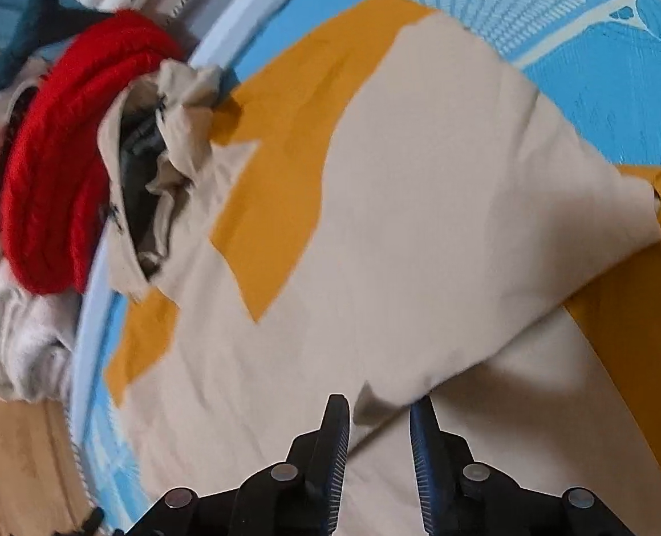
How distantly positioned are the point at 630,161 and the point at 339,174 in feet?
0.527

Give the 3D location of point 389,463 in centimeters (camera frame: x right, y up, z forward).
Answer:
(3.0, -10.6, 16.9)

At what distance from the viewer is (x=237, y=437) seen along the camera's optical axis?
256 millimetres

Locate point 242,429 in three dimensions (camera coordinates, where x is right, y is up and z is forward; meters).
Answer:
(-0.073, -0.124, 0.252)

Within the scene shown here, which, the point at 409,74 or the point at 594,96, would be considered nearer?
the point at 594,96

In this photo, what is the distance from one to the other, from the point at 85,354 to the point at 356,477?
70.8cm

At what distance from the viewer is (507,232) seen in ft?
0.440

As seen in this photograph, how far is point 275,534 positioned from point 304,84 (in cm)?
29.0

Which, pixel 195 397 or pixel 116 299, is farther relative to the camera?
pixel 116 299

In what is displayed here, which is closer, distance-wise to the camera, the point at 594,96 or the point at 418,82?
the point at 594,96

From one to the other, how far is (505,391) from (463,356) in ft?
0.086

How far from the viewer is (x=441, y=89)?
6.68 inches

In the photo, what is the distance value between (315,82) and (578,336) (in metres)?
0.251

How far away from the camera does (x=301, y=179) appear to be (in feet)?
0.780

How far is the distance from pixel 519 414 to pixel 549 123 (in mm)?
138

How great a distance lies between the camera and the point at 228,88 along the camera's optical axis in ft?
1.206

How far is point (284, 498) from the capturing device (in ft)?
0.222

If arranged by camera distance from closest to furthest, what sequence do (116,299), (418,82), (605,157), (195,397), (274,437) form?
1. (605,157)
2. (418,82)
3. (274,437)
4. (195,397)
5. (116,299)

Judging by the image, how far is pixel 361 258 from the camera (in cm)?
18.9

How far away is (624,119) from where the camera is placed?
0.392ft

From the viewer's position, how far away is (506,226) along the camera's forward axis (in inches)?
5.32

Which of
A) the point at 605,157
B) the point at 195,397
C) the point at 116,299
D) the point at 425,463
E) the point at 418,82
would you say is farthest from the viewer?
the point at 116,299

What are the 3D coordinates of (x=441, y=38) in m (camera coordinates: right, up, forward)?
(0.061, 0.144, 0.176)
